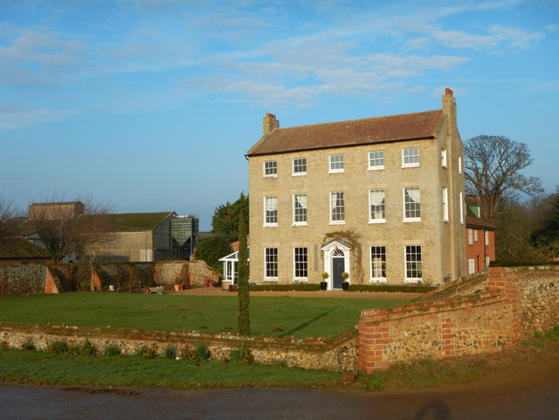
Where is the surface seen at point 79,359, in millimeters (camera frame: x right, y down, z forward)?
(-5009, 3721, 13617)

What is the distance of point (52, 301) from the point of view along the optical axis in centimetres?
3003

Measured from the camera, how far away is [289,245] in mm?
37500

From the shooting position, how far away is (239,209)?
61.7 meters

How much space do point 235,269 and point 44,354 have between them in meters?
27.4

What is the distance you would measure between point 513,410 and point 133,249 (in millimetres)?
51350

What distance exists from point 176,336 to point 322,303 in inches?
516

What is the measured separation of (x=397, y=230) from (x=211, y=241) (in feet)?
56.7

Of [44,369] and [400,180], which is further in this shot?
[400,180]

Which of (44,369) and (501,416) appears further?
(44,369)

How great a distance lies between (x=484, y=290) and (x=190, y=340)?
7.03 m

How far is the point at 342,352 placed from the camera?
11531 mm

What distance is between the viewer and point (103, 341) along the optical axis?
14.1 metres

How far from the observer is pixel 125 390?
10.3 m

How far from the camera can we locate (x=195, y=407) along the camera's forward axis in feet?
29.8

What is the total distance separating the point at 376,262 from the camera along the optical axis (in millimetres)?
34781

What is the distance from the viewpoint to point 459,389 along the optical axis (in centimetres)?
970

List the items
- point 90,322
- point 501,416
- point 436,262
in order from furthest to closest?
point 436,262 > point 90,322 > point 501,416

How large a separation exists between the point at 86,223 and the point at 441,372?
130 feet

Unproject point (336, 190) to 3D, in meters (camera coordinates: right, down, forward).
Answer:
(3.83, -1.32, 36.47)

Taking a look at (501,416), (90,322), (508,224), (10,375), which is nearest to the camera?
(501,416)

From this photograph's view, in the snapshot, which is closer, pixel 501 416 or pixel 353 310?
pixel 501 416

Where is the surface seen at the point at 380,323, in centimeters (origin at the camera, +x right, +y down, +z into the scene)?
(193, 217, 1044)
